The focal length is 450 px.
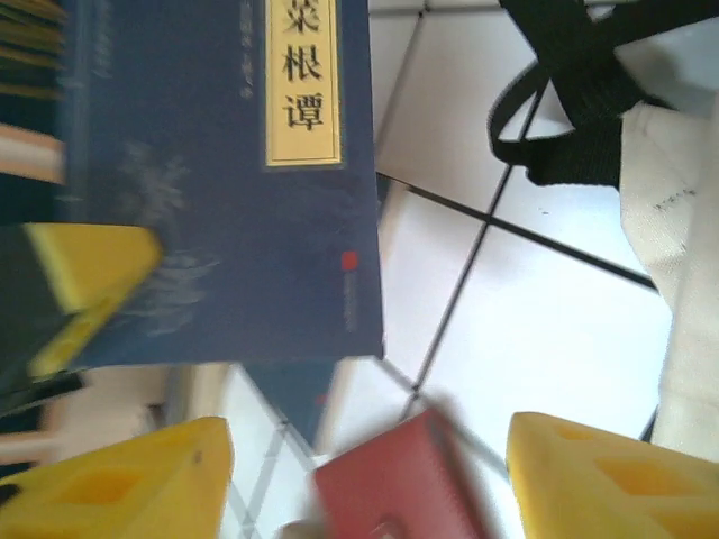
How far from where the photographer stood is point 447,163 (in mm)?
240

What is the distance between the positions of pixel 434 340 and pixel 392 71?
0.172 metres

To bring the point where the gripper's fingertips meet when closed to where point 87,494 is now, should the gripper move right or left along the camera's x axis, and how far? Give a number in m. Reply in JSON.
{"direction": "left", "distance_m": 0.045}

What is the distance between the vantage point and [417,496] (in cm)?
21.5

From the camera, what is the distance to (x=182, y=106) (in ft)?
0.597

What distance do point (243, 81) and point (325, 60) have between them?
0.035m

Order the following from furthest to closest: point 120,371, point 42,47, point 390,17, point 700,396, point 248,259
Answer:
point 120,371 > point 42,47 > point 390,17 > point 248,259 > point 700,396

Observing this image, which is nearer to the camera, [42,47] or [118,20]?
[118,20]

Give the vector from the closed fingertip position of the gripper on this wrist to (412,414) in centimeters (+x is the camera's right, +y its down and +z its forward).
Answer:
(2.7, 4.2, 14.9)

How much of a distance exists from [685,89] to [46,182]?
1.648ft

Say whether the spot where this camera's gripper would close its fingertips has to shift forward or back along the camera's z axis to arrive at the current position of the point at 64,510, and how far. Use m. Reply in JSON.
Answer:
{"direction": "back", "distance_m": 0.034}

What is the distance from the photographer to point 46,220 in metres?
0.438

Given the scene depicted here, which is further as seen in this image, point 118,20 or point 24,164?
point 24,164

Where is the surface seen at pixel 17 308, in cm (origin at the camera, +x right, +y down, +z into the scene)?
(-11.6, 1.2, 14.9)

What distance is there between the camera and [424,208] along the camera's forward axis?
0.820 ft

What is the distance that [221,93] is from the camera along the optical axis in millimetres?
182

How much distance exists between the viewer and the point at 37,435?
1.722ft

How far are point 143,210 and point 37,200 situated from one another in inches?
13.47

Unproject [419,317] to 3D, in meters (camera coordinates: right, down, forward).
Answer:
(0.033, 0.024, 0.245)

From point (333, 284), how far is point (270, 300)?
0.025 metres

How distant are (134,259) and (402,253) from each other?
5.66 inches

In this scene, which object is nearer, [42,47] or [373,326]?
[373,326]

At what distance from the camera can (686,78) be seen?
0.522ft

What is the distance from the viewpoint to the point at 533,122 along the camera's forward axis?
204 mm

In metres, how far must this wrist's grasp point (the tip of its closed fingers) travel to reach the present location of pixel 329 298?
0.083

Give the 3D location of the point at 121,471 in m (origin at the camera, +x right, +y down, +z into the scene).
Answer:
(-0.038, 0.031, 0.070)

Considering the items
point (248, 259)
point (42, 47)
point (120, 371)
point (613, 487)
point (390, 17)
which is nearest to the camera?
point (613, 487)
